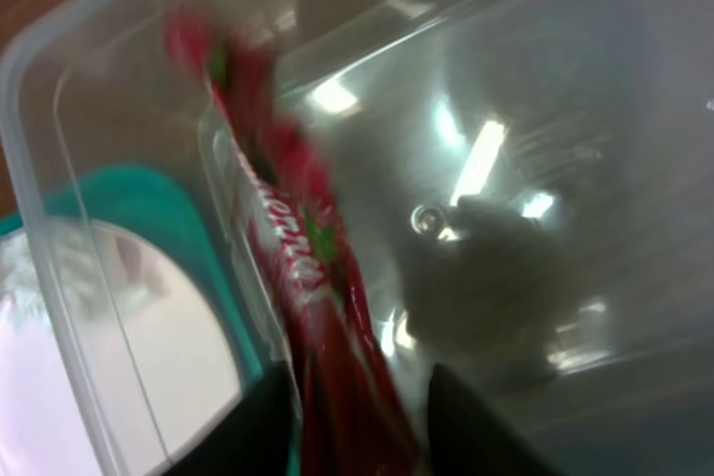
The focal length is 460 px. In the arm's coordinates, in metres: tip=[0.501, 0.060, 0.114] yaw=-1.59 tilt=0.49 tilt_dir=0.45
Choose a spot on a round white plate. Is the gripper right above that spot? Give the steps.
Round white plate: at (7, 427)
Where the gripper would land: (417, 298)
Offset right in the image ~ -0.226 m
Offset up in the image ~ -0.083 m
Image right, in the arm's axes = (cos(yaw), sin(yaw)) = (cos(-1.59), sin(-1.59)) = (-0.019, -1.000)
Image up, in the arm's axes = (-sin(yaw), cos(yaw)) = (1.000, -0.019)
Move = offset right * image right + offset up * image up = -0.226 * (-0.019, -1.000) + (-0.083) * (1.000, -0.019) = (-0.079, 0.228) m
Goal = tip + move = (0.501, 0.060) + (-0.079, 0.228) = (0.422, 0.288) m
Length of the move = sqrt((-0.079)**2 + 0.228**2) = 0.241 m
Lined up (within 0.02 m)? 0.241 >= 0.02, so no
